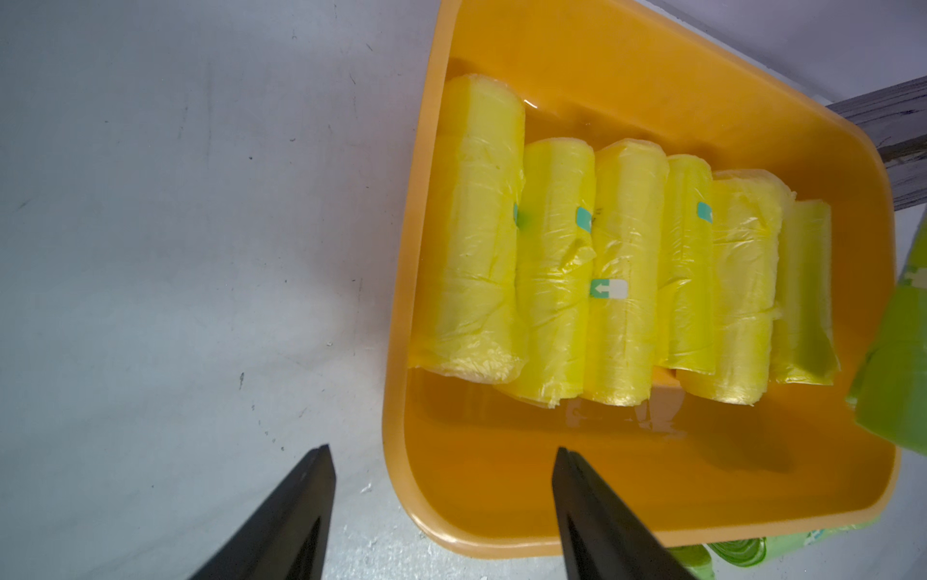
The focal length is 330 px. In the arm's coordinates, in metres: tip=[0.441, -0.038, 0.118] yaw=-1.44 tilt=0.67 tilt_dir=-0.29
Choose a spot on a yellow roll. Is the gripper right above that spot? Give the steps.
Yellow roll: pixel (468, 341)
Spot straight below the gripper: (405, 403)
Gap right in the image ~ 0.019 m
Gap up in the image ~ 0.034 m
Image right, in the arm's axes = (cos(yaw), sin(yaw)) = (cos(-1.44), sin(-1.44)) = (0.130, -0.991)
Image up, in the arm's axes = (-sin(yaw), cos(yaw)) = (0.991, 0.130)
Move = gap right * image right + gap up * image up = 0.019 * (0.130, -0.991) + 0.034 * (0.991, 0.130) = (0.036, -0.014) m
Goal = tip + move = (0.441, -0.038) + (0.036, -0.014) = (0.477, -0.052) m
Distance to move = sqrt(0.036**2 + (-0.014)**2) = 0.039 m
Lined up (within 0.02 m)? 0.039 >= 0.02, so no
